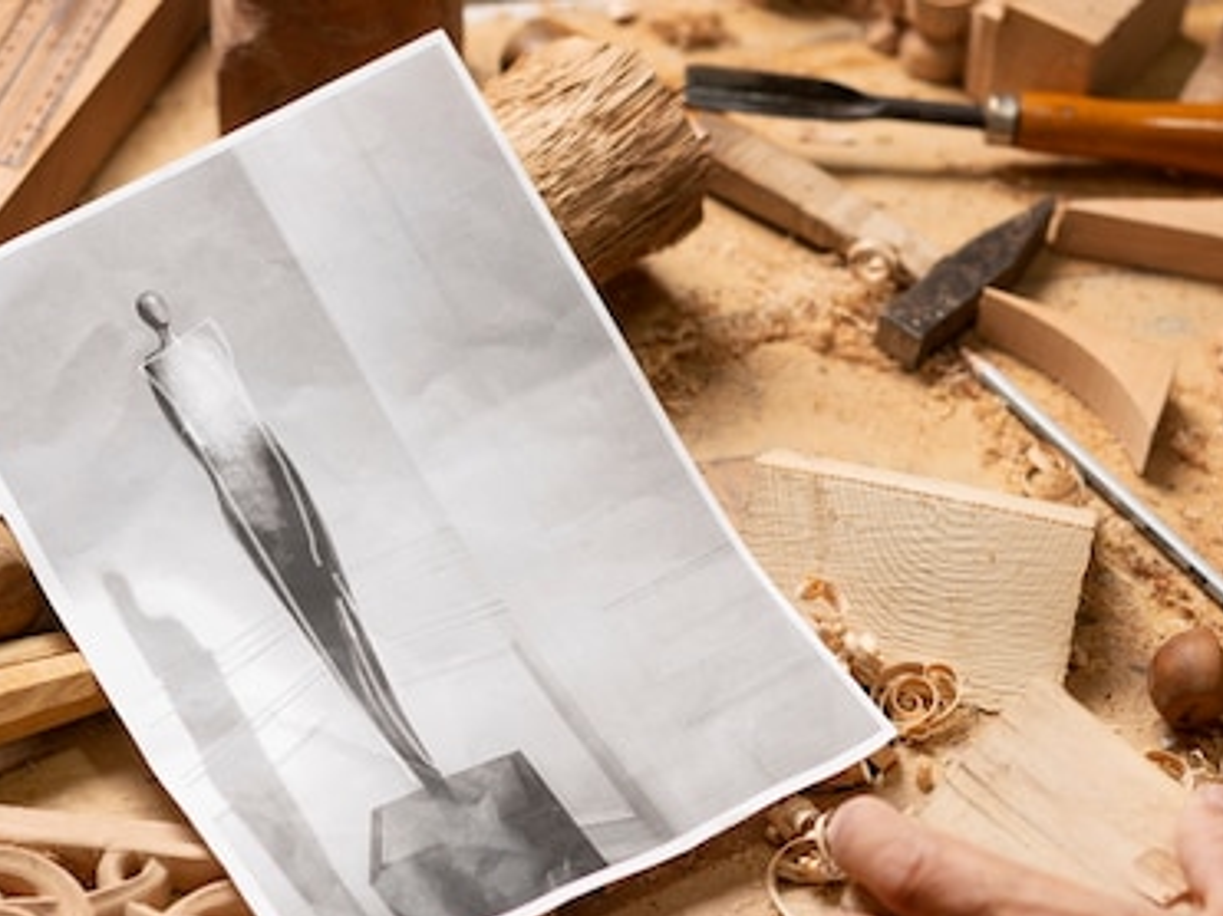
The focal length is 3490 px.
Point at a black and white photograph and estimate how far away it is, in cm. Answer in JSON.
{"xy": [377, 532], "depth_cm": 118.6}
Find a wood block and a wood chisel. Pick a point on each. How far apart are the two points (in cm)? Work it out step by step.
Wood block: pixel (927, 565), depth ≈ 121.1 cm
Wood chisel: pixel (1046, 123), depth ≈ 137.5 cm
Gap in the image plane ≈ 19.0 cm
Depth gap = 137.5 - 121.1 = 16.4 cm
Straight-line distance = √(gap in the image plane² + depth gap²) = √(19.0² + 16.4²) = 25.1 cm
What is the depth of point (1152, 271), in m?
1.367
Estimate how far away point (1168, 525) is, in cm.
126.7
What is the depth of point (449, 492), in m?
1.197
